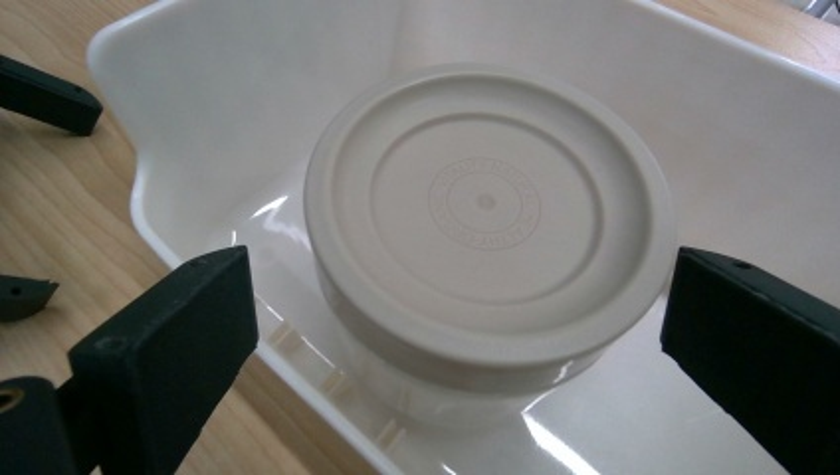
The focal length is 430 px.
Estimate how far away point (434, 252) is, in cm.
9.1
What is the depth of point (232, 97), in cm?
15.3
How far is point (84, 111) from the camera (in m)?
0.202
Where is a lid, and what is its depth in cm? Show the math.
Location: (492, 218)
Opposite edges: (308, 215), (670, 215)
Span in the image = 670 − 308 = 362 px
True span ≈ 7.7 cm
Depth = focal length × true span ÷ span in the image = 430 × 7.7 ÷ 362 = 9.1 cm
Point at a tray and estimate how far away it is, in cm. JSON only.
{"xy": [228, 76], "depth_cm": 14.8}
